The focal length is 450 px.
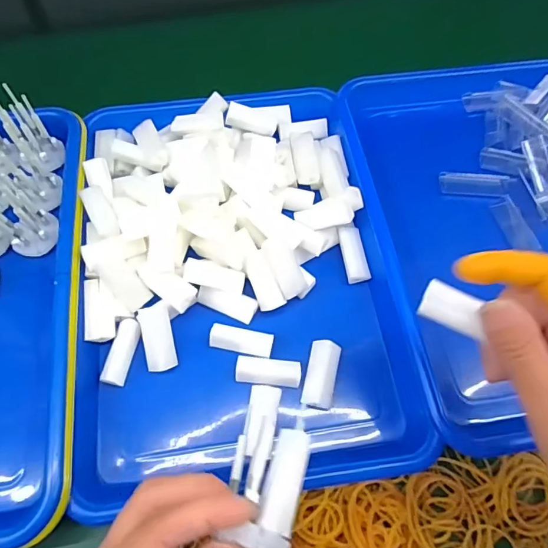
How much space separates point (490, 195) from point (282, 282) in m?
0.205

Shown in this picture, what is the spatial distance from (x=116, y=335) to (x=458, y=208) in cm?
30.2

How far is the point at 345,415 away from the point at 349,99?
0.277 meters

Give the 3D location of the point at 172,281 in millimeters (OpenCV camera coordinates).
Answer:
(-75, 6, 333)

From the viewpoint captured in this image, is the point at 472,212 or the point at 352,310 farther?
the point at 472,212

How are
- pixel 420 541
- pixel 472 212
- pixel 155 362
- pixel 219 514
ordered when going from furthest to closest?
1. pixel 472 212
2. pixel 155 362
3. pixel 420 541
4. pixel 219 514

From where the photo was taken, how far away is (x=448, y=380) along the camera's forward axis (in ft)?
1.076

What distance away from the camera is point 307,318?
352 mm

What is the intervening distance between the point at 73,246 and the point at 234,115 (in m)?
0.181

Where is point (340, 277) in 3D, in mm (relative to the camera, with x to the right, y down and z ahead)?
(53, 2, 366)

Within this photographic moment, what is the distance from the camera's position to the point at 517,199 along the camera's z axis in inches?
15.33

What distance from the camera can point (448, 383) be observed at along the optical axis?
0.326 metres

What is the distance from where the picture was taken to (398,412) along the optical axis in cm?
32.3

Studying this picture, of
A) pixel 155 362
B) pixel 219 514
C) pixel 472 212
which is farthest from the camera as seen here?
pixel 472 212

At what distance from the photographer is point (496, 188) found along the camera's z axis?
0.397 metres

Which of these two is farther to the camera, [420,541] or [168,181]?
[168,181]

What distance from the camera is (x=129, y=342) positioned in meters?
0.333

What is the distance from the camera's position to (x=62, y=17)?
1.243 metres

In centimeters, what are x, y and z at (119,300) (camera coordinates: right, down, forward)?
(-11.5, 1.9, 33.8)

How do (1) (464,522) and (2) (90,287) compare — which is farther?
(2) (90,287)

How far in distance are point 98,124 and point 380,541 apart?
387 millimetres

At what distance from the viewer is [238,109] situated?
0.403 meters

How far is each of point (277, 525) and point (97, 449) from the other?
0.153 m
